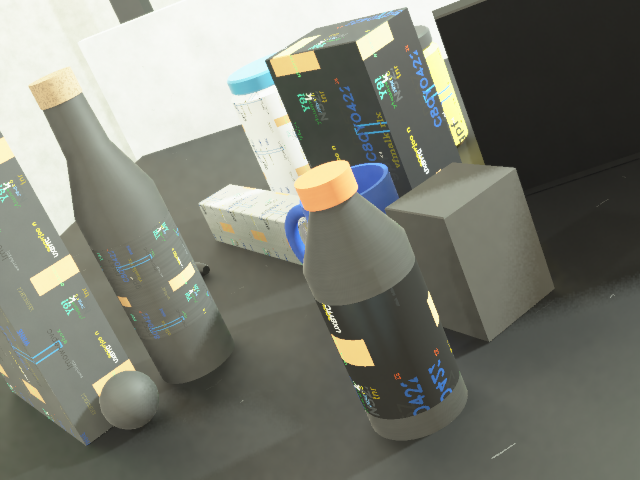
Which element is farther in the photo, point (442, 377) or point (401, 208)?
point (401, 208)

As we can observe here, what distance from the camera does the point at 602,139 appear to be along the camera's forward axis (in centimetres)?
64.8

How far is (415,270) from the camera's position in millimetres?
456

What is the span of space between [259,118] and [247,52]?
44.7 cm

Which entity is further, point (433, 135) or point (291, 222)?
point (433, 135)

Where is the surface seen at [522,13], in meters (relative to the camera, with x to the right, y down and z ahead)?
(0.122, -0.137, 0.532)

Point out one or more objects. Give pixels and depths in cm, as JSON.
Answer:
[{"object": "ball", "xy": [129, 399], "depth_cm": 58.2}]

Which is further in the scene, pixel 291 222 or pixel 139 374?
pixel 291 222

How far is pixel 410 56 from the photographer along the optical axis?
2.206ft

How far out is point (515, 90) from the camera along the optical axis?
1.930 feet

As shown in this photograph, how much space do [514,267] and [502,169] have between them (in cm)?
6.0

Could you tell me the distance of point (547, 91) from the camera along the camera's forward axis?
59.4cm

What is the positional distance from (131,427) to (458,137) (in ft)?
1.380

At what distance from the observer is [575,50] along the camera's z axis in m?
0.565

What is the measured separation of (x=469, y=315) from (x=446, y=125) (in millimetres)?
221

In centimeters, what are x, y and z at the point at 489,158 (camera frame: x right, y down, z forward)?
(12.5, -6.0, 64.6)

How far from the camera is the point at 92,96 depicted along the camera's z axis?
3482 mm

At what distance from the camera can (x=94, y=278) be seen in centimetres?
91.7
